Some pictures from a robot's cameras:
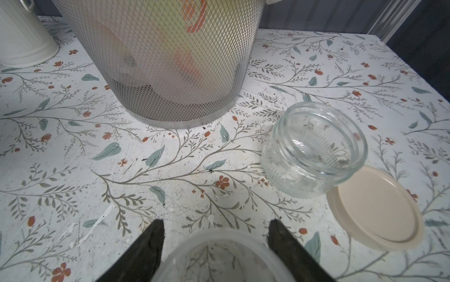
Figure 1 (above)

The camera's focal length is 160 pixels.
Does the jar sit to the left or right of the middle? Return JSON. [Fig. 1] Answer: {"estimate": "right"}
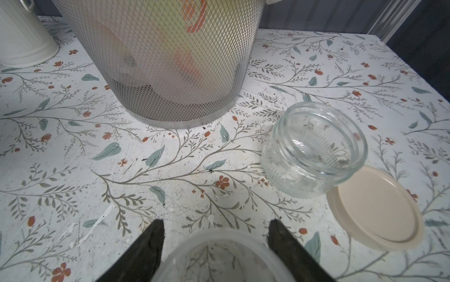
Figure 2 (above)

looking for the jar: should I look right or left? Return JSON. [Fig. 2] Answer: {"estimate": "right"}
